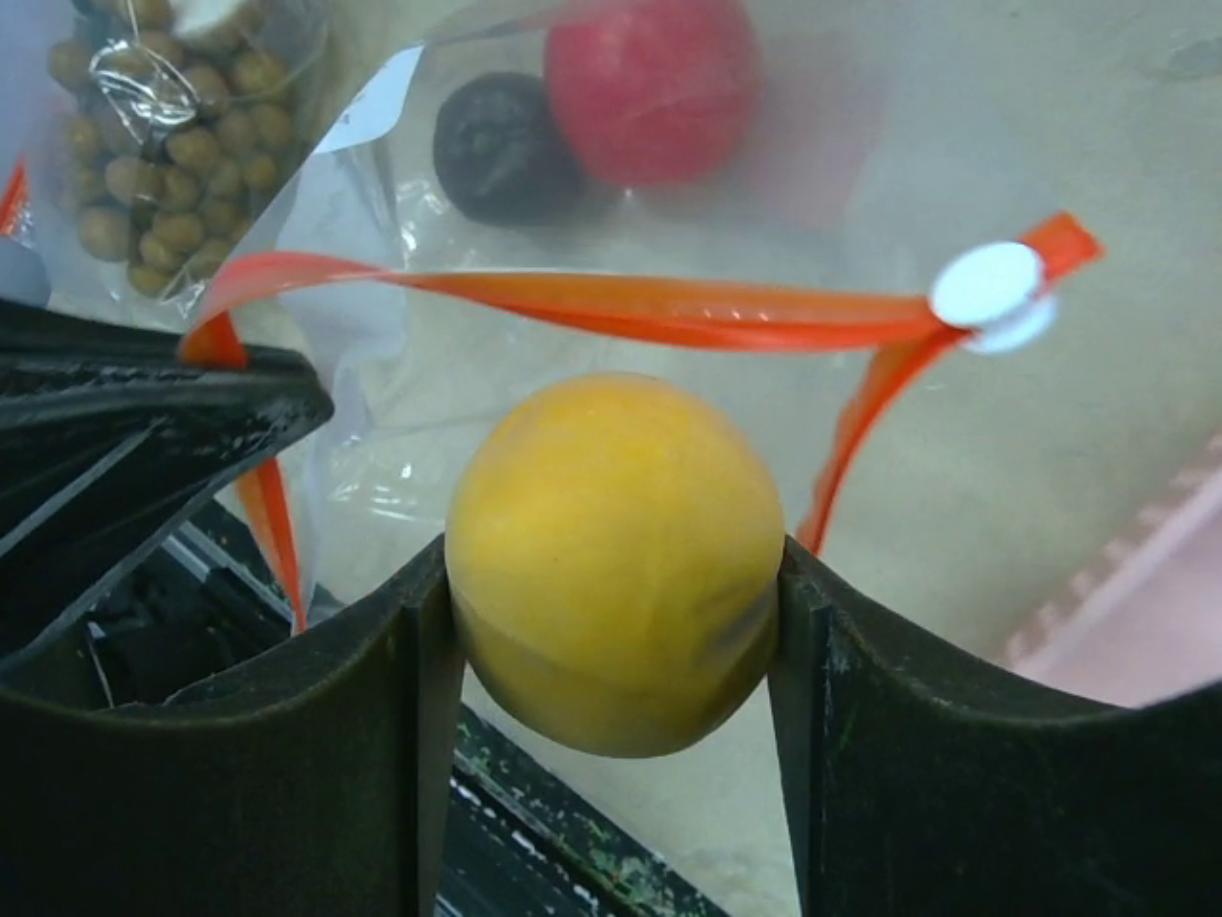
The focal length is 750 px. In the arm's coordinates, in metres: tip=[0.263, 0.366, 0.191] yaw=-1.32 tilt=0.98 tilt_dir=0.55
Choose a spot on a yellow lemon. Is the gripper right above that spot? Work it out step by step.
Yellow lemon: at (617, 524)
Where the gripper would land: (617, 548)
Offset right in the image ≈ 0.017 m
Offset up in the image ≈ 0.007 m
Image right, in the arm's axes = (cos(yaw), sin(yaw)) = (cos(-1.32), sin(-1.32)) = (0.248, -0.969)
Image up, in the arm's axes = (-sin(yaw), cos(yaw)) = (0.969, 0.248)
Move = offset right * image right + offset up * image up = 0.017 * (0.248, -0.969) + 0.007 * (0.969, 0.248) = (0.011, -0.015) m
Goal = tip + move = (0.263, 0.366) + (0.011, -0.015) = (0.274, 0.351) m
Distance to move = sqrt(0.011^2 + (-0.015)^2) = 0.019 m
Lined up (within 0.02 m)? 0.019 < 0.02, so yes
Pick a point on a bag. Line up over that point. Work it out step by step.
Bag: at (766, 205)
Where the gripper would land: (617, 548)
Offset right in the image ≈ -0.008 m (measured in the arm's xy plane; from this camera angle, the point appears right of the landing spot)
Offset up in the image ≈ 0.126 m
Image right, in the arm's axes = (cos(yaw), sin(yaw)) = (cos(-1.32), sin(-1.32)) = (0.248, -0.969)
Image up, in the arm's axes = (-sin(yaw), cos(yaw)) = (0.969, 0.248)
Move = offset right * image right + offset up * image up = -0.008 * (0.248, -0.969) + 0.126 * (0.969, 0.248) = (0.120, 0.039) m
Goal = tip + move = (0.263, 0.366) + (0.120, 0.039) = (0.383, 0.405) m
Distance to move = sqrt(0.120^2 + 0.039^2) = 0.126 m
Lined up before the move (within 0.02 m)? 0.126 >= 0.02, so no
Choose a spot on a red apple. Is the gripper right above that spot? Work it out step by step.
Red apple: at (652, 77)
Where the gripper would land: (617, 548)
Offset right in the image ≈ -0.034 m (measured in the arm's xy plane; from this camera angle, the point appears right of the landing spot)
Offset up in the image ≈ 0.156 m
Image right, in the arm's axes = (cos(yaw), sin(yaw)) = (cos(-1.32), sin(-1.32)) = (0.248, -0.969)
Image up, in the arm's axes = (-sin(yaw), cos(yaw)) = (0.969, 0.248)
Move = offset right * image right + offset up * image up = -0.034 * (0.248, -0.969) + 0.156 * (0.969, 0.248) = (0.143, 0.072) m
Goal = tip + move = (0.263, 0.366) + (0.143, 0.072) = (0.406, 0.438) m
Distance to move = sqrt(0.143^2 + 0.072^2) = 0.160 m
Lined up (within 0.02 m)? 0.160 >= 0.02, so no
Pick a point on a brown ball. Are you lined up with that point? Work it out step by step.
Brown ball: at (104, 234)
Where the gripper would land: (617, 548)
Offset right in the image ≈ -0.324 m
Offset up in the image ≈ 0.140 m
Image right, in the arm's axes = (cos(yaw), sin(yaw)) = (cos(-1.32), sin(-1.32)) = (0.248, -0.969)
Image up, in the arm's axes = (-sin(yaw), cos(yaw)) = (0.969, 0.248)
Move = offset right * image right + offset up * image up = -0.324 * (0.248, -0.969) + 0.140 * (0.969, 0.248) = (0.055, 0.349) m
Goal = tip + move = (0.263, 0.366) + (0.055, 0.349) = (0.318, 0.715) m
Distance to move = sqrt(0.055^2 + 0.349^2) = 0.353 m
Lined up (within 0.02 m)? 0.353 >= 0.02, so no
